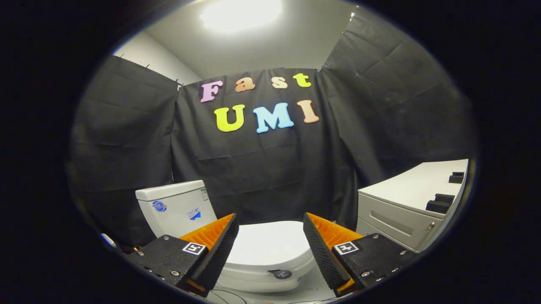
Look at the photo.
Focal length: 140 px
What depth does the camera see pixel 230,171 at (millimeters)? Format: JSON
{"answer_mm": 1143}
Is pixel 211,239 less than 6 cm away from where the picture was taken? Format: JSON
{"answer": false}
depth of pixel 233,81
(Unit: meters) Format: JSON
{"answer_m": 1.292}
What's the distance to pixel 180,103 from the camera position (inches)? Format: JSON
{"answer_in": 43.6}
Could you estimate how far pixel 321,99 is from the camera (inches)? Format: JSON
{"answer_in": 48.5}
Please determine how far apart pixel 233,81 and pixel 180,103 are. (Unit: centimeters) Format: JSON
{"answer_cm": 65.9}
